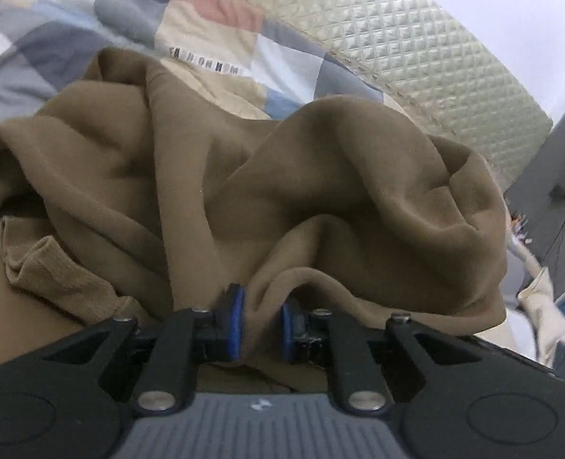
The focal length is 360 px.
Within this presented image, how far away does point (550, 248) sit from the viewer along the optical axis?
1335mm

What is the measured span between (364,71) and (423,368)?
1201 mm

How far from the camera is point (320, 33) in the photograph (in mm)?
1033

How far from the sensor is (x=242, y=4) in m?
0.767

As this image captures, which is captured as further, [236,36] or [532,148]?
[532,148]

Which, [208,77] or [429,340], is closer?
[429,340]

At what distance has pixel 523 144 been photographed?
3.997 ft

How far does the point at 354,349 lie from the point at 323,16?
46.16 inches

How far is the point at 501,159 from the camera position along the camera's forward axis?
49.48 inches

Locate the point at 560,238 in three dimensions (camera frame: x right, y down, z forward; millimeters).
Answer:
(1303, 57, 1298)

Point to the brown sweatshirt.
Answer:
[244,180]

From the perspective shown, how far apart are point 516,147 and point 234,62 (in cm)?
120.8

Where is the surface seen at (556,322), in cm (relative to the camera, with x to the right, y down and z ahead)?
(61.6, 21.5, 60.7)

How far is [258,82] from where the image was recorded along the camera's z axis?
2.175 feet

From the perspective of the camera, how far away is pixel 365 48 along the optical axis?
1.059 m

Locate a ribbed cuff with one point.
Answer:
(57, 275)

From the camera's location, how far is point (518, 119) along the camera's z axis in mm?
1160

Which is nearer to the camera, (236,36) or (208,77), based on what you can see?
(208,77)

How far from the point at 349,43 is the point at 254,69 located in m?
0.487
